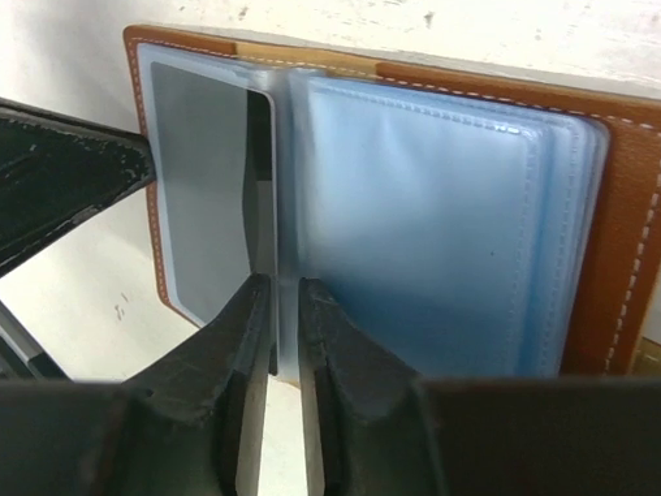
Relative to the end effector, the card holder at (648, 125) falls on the right.
